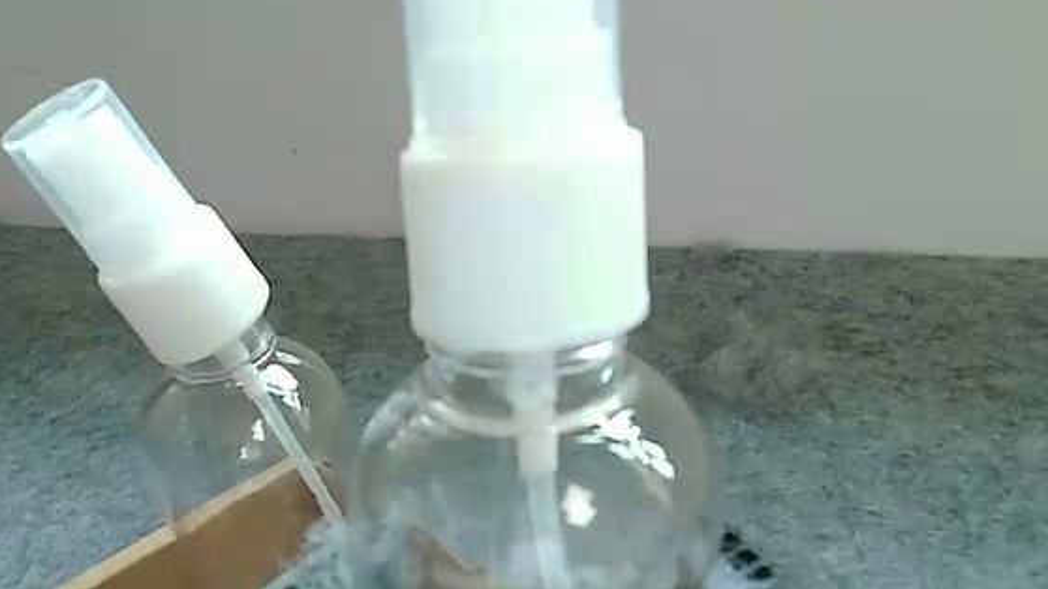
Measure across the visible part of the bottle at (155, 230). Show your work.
True size ≈ 7.1 cm
Endpoints: (88, 80), (263, 471)
Size in pixels = √((263 - 88)² + (471 - 80)²) = 428 px
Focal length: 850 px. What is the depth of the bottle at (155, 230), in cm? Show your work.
Depth = focal length × true size / size in pixels = 850 × 7.1 / 428 = 14.1 cm
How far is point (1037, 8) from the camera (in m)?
0.27
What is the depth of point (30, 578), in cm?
25.4
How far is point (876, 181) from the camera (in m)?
0.32
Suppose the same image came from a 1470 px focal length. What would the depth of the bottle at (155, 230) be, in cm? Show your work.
Depth = focal length × true size / size in pixels = 1470 × 7.1 / 428 = 24.4 cm
